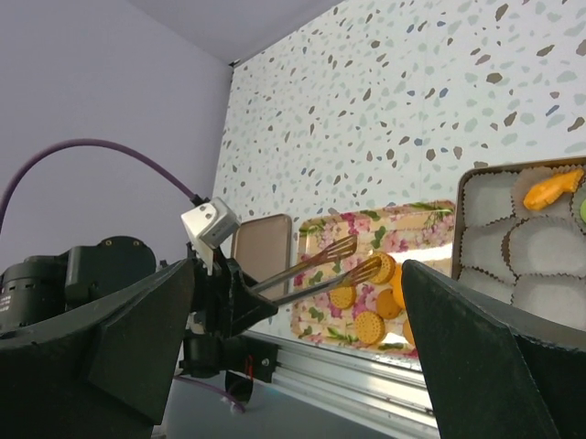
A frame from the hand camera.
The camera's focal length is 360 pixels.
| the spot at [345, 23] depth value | 74 centimetres |
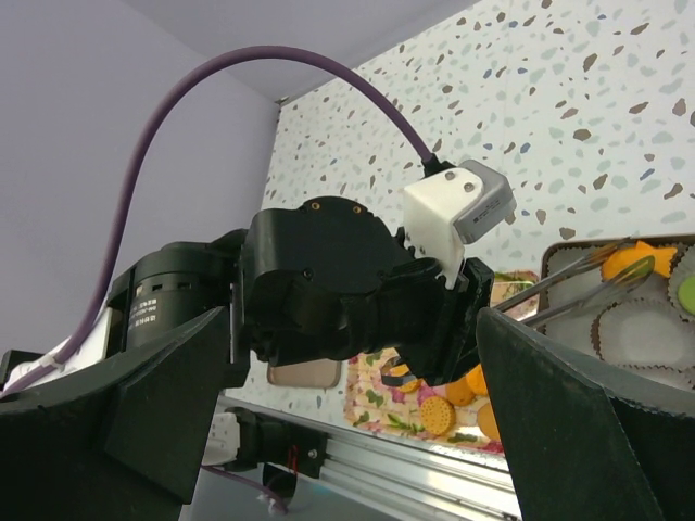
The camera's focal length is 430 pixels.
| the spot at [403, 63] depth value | 79 centimetres |
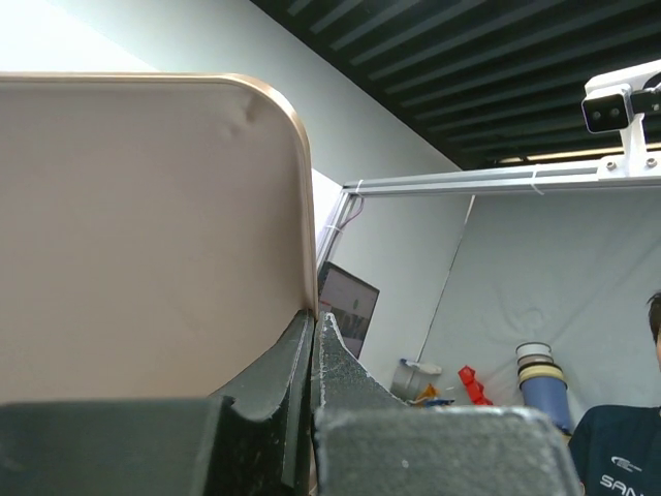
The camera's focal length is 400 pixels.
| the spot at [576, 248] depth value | 285 centimetres |
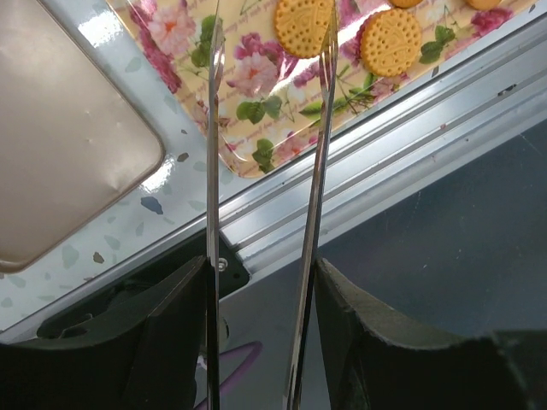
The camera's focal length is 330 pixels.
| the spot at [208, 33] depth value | 24 centimetres |
